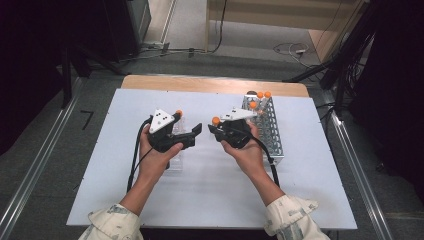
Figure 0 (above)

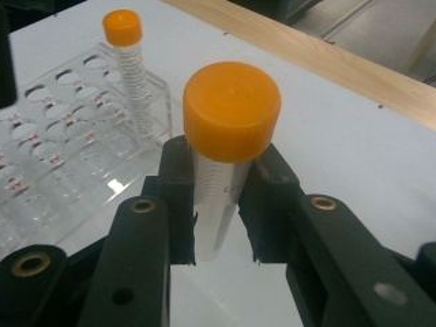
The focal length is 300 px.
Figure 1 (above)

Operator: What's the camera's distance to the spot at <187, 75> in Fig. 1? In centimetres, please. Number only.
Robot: 32.1
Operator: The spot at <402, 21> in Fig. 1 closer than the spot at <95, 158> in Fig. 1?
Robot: No
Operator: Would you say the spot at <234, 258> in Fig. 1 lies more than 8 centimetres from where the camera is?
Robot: Yes
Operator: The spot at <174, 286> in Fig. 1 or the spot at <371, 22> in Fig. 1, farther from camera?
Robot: spot at <371, 22> in Fig. 1
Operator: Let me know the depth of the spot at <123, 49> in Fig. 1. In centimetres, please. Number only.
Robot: 16.6
